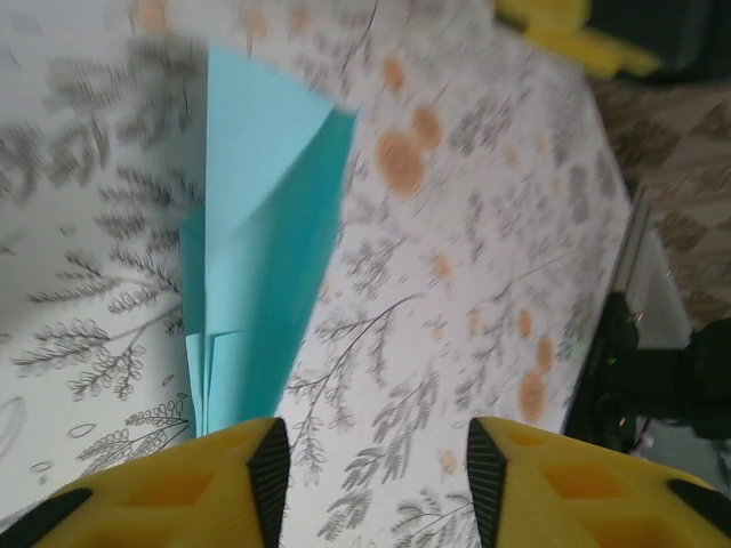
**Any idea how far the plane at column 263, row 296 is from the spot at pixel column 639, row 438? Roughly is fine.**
About 45 centimetres.

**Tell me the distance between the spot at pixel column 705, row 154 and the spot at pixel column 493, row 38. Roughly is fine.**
About 35 centimetres.

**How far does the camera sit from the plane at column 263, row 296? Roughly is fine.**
About 18 centimetres.

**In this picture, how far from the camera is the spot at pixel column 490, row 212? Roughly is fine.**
About 32 centimetres.

